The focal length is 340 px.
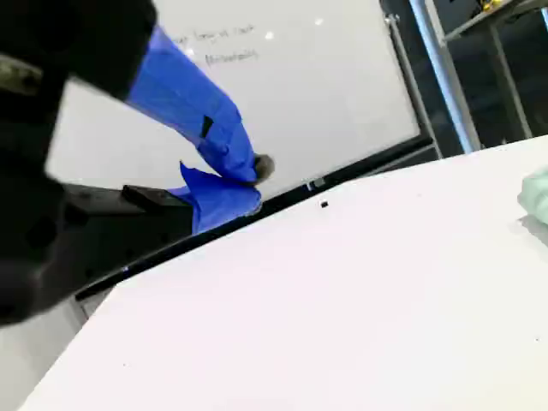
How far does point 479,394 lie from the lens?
9.8 centimetres

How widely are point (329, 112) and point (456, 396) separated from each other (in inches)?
32.05

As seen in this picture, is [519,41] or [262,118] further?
[519,41]

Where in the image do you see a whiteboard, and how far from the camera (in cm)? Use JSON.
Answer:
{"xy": [282, 95], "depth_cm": 81.7}

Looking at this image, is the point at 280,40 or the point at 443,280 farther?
the point at 280,40

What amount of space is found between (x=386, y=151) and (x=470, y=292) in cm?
82.2

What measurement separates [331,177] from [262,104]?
25.2cm

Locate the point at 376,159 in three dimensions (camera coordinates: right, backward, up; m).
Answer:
(0.268, -0.909, 0.136)

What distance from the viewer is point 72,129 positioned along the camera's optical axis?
0.707 meters

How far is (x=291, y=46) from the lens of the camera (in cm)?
82.2

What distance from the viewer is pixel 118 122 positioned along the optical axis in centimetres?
73.1

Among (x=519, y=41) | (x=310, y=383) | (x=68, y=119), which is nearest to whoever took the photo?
(x=310, y=383)

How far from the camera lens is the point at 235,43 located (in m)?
0.784

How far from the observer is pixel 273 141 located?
0.810 metres

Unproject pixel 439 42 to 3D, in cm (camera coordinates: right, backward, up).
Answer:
(79.8, -163.7, 82.2)

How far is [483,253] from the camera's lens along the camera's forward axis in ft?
0.593

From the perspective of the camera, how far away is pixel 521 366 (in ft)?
0.329

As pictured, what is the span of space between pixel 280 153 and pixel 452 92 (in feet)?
4.325
